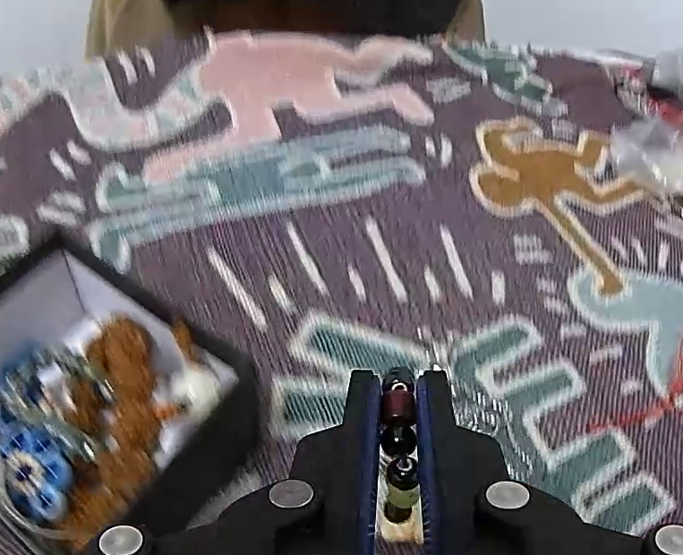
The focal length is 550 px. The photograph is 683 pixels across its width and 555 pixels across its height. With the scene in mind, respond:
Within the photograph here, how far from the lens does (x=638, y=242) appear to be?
1.172 feet

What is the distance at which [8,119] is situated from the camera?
364mm

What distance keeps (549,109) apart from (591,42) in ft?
2.414

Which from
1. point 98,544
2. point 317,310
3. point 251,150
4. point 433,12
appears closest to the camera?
point 98,544

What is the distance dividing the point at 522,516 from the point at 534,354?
0.226 meters

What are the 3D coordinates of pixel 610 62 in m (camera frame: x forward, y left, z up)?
(0.564, -0.317, 0.255)

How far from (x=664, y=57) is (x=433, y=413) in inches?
18.71

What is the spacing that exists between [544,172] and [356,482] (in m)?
0.370

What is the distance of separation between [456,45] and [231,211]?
0.313m

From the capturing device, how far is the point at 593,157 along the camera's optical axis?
42.4 cm

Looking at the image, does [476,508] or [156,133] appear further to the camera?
[156,133]

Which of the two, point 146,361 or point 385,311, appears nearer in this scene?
point 146,361

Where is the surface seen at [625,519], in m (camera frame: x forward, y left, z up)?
(0.216, -0.129, -0.116)

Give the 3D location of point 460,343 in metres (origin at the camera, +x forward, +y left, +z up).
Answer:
(0.281, -0.062, -0.035)

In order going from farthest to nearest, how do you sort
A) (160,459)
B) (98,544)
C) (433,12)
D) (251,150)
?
(433,12), (251,150), (160,459), (98,544)

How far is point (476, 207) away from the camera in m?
0.361

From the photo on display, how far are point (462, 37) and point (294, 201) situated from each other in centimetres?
47.4

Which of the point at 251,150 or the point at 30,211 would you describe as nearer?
the point at 30,211

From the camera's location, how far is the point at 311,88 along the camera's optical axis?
0.439m

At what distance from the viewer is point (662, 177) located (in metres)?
0.364

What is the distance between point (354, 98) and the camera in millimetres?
442

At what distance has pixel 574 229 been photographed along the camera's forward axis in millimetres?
357

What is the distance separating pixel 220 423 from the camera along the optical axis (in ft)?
0.608
